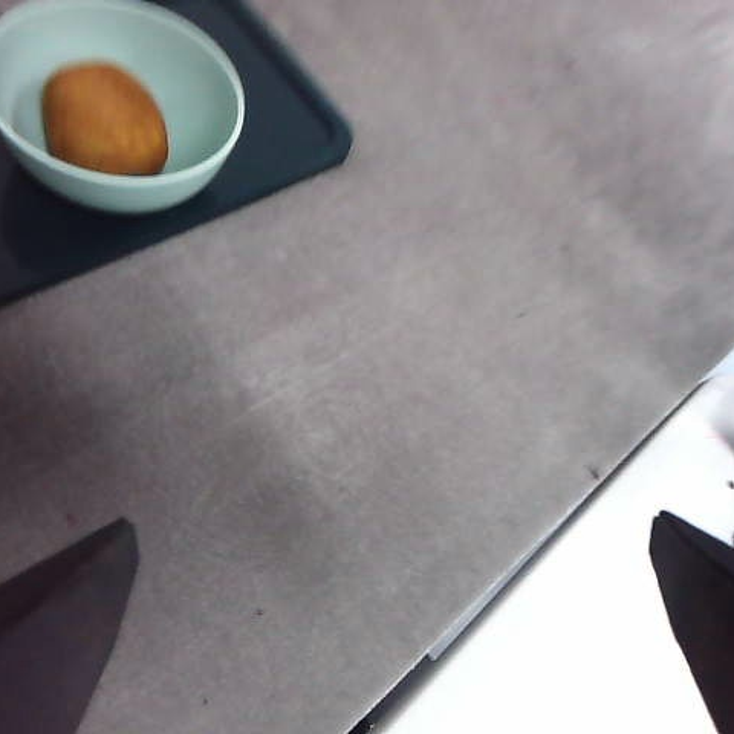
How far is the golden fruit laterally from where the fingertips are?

14.2cm to the left, more or less.

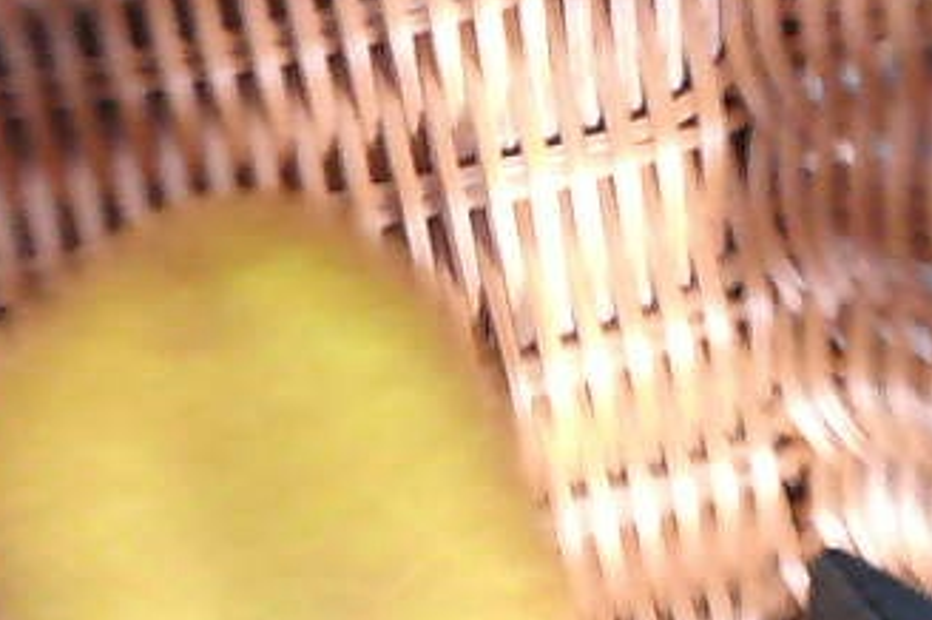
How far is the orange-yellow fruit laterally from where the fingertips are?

0.8cm to the left, more or less.

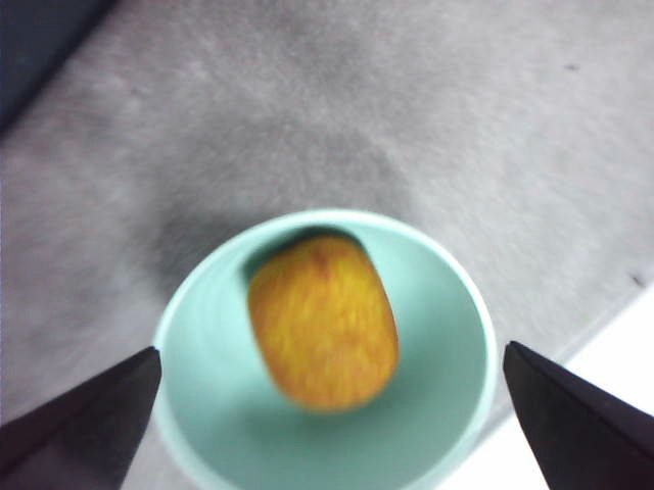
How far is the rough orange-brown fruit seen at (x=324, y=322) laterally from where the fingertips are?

0.5cm to the left, more or less.

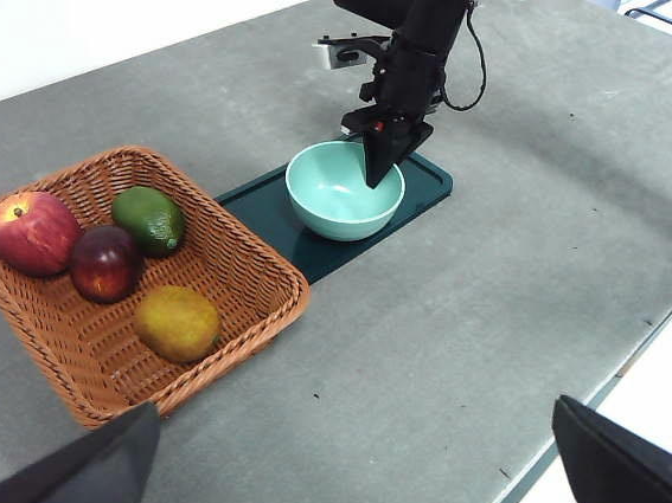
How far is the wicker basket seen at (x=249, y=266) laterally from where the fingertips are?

9.9cm to the left, more or less.

